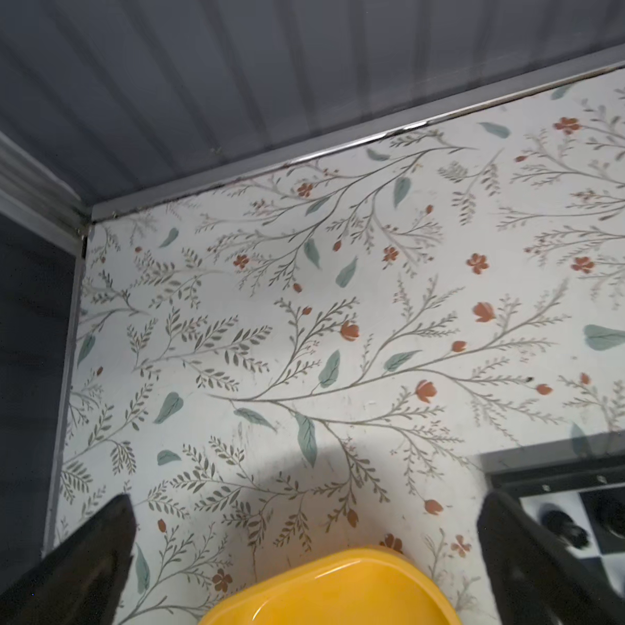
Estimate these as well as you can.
left or right of the gripper, the glossy yellow tray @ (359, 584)?
Answer:
Right
Calculate the end-effector-frame translation, excluding approach, that aligns the gripper with the black pawn @ (564, 524).
Answer:
Right 15.3 centimetres, down 10.8 centimetres
In the wrist-mounted camera's picture, how far above or below the tool's aim does the glossy yellow tray appear?
Answer:
Down 17.1 centimetres
